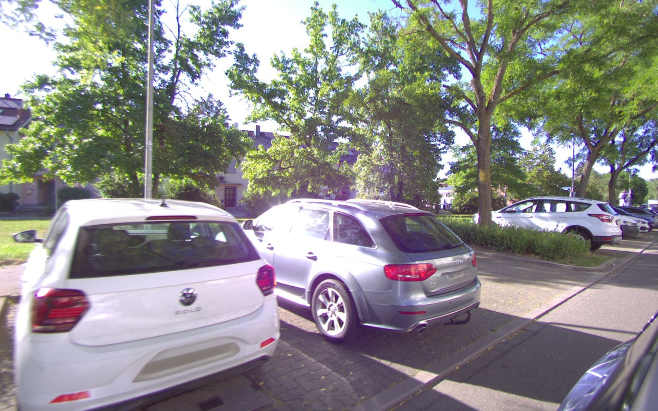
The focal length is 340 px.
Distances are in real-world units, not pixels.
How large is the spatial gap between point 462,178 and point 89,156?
111ft

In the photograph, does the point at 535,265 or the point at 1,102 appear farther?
the point at 1,102

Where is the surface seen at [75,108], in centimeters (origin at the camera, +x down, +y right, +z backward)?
(-343, -952, -1298)

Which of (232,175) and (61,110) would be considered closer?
(61,110)

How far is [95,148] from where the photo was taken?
1268 cm

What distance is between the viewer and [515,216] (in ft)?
38.7

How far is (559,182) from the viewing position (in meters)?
52.6

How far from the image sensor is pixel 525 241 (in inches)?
361

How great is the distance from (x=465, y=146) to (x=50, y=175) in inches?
1264

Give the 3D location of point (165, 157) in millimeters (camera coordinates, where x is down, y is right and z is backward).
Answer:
(-1852, -6913, -14727)

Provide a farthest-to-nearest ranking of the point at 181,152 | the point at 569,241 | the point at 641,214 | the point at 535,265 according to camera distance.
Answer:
1. the point at 641,214
2. the point at 181,152
3. the point at 569,241
4. the point at 535,265

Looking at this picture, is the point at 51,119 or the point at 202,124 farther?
the point at 202,124

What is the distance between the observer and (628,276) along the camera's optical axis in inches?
277

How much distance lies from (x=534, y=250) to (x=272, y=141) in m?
12.9

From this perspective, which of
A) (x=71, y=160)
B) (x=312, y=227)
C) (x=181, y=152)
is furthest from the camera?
(x=181, y=152)

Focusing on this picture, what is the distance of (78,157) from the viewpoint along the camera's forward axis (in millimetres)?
11917

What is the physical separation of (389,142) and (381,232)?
71.1 ft

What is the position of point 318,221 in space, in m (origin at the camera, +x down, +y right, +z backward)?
(0.23, -0.07, -4.22)

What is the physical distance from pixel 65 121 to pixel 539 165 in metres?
56.3

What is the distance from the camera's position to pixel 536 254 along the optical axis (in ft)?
29.5

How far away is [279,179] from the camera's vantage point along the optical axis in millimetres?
19868

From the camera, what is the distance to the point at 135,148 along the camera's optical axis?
13.3 metres

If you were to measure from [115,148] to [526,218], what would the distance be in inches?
603
